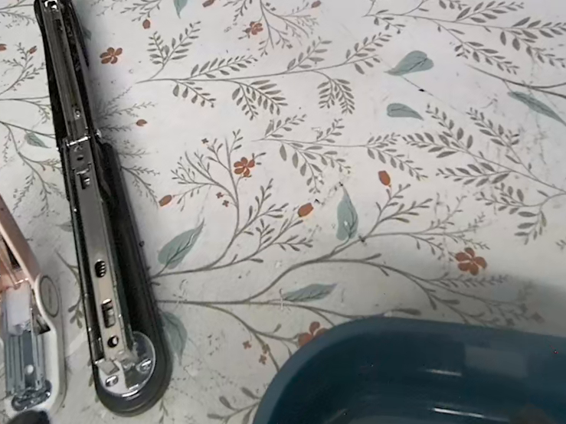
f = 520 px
Checking: how far is the spot at (x=143, y=3) from the tabletop at (x=526, y=57)?
Answer:
11.3 in.
How much farther than the spot at (x=423, y=236) is the tabletop at (x=526, y=57) from the camera?
Answer:
1.8 in.
Judging from the image, how far is the spot at (x=67, y=193) from the spot at (x=233, y=306)?
Answer:
4.5 in.
Seen from the camera, which is farther off, the spot at (x=554, y=61) or the spot at (x=143, y=3)?
Answer:
The spot at (x=143, y=3).
